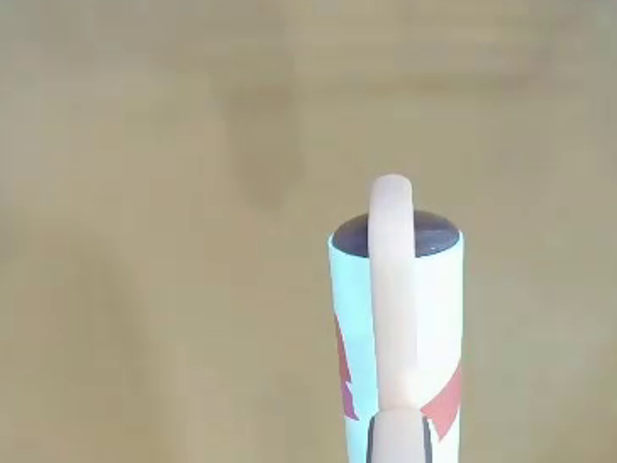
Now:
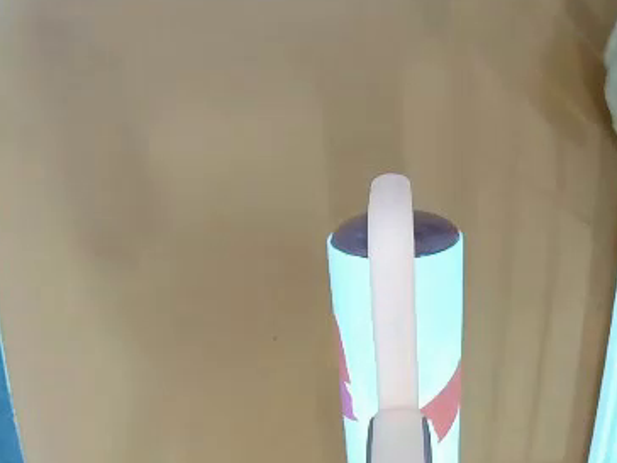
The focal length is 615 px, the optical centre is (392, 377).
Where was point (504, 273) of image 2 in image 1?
[276, 273]
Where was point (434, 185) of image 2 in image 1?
[194, 201]
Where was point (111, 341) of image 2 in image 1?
out of view
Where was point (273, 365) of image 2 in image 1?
[75, 403]
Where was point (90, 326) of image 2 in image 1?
out of view
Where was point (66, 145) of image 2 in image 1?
out of view
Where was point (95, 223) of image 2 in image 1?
out of view
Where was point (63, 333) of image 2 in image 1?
out of view
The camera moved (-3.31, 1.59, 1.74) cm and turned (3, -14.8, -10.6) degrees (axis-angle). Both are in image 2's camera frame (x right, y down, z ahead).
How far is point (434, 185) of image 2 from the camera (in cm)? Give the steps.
Match in image 1: (194, 201)
Lens distortion: too large to triangulate
Depth ≈ 36.3 cm
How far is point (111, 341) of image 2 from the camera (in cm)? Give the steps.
Match in image 1: out of view, so can't triangulate
Depth ≈ 37.0 cm
